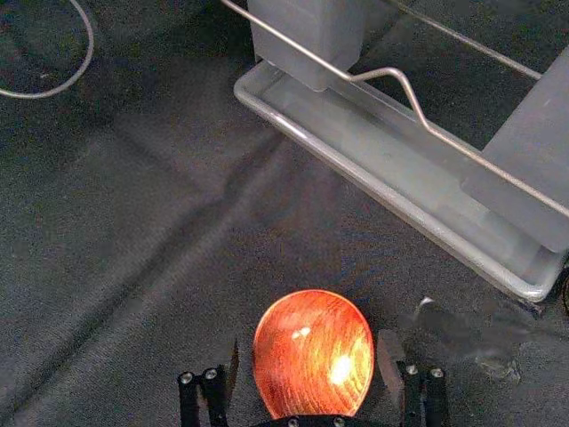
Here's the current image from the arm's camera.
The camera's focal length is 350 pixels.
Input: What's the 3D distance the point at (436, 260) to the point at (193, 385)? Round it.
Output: They're about 16cm apart.
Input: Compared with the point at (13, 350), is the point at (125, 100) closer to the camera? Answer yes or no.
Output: no
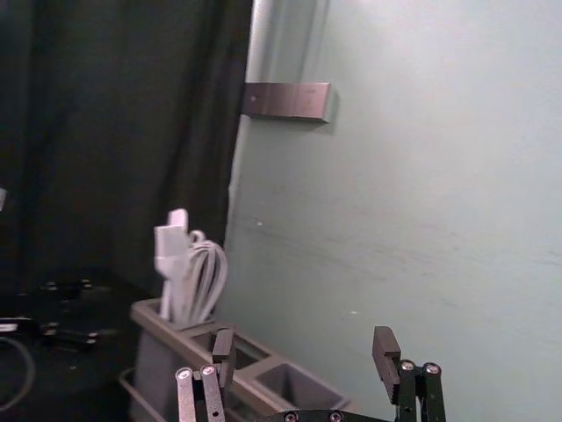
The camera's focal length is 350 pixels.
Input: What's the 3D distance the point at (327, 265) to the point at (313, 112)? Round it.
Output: They're about 38cm apart.
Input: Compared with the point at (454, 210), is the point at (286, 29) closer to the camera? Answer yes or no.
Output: no
